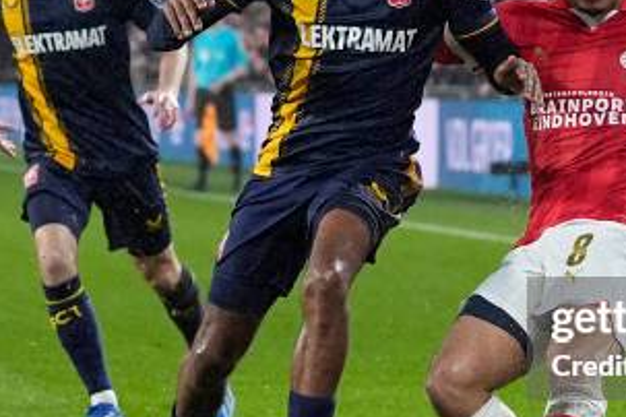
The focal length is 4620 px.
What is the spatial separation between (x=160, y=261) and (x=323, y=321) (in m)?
5.47

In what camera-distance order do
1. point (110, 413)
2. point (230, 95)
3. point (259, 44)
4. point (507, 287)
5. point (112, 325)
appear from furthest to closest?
1. point (259, 44)
2. point (230, 95)
3. point (112, 325)
4. point (110, 413)
5. point (507, 287)

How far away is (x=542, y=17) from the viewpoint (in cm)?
1246

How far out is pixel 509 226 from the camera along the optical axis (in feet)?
124

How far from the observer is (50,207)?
16.7 metres

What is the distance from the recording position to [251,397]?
1879 cm

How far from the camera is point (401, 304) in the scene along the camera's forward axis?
26090 mm

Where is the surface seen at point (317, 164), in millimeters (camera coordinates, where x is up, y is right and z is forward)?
(118, 11, 12307)

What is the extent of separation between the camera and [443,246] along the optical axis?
3374 centimetres

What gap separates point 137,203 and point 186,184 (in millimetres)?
31060

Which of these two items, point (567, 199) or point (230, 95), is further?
point (230, 95)

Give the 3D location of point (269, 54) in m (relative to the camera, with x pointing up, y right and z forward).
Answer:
(0.42, -0.12, 12.49)

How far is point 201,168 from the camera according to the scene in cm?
4591

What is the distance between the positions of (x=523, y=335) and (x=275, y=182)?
1037mm

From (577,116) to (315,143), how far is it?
725mm

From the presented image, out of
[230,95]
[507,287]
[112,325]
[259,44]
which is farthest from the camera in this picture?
[259,44]

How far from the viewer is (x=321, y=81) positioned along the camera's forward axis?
12306 mm

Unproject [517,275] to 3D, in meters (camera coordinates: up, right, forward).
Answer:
(-0.17, 0.52, 11.80)

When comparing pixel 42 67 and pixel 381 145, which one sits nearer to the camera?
pixel 381 145

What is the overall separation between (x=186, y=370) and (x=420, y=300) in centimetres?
1395

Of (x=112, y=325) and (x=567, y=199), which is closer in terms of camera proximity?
(x=567, y=199)

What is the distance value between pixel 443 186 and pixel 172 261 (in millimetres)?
29792

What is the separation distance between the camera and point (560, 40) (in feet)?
40.6
